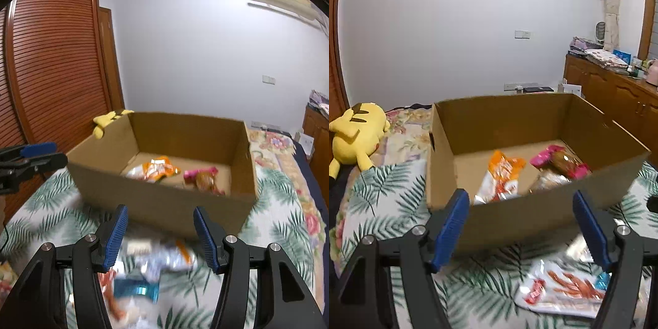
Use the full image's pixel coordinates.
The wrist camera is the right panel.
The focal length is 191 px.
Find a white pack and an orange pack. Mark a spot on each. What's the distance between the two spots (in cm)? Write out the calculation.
White pack: at (563, 290), depth ~ 17.9 cm
Orange pack: at (502, 175), depth ~ 33.6 cm
Difference across the image ~ 15.2 cm
Depth difference = 33.6 - 17.9 = 15.7 cm
Straight-line distance = sqrt(difference across the image**2 + depth difference**2) = sqrt(15.2**2 + 15.7**2) = 21.9 cm
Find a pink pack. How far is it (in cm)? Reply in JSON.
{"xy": [560, 161], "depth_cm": 36.9}
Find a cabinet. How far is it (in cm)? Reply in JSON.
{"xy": [641, 110], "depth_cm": 131.4}
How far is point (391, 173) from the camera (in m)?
0.321
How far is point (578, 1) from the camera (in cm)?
171.8
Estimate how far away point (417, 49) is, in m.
1.458
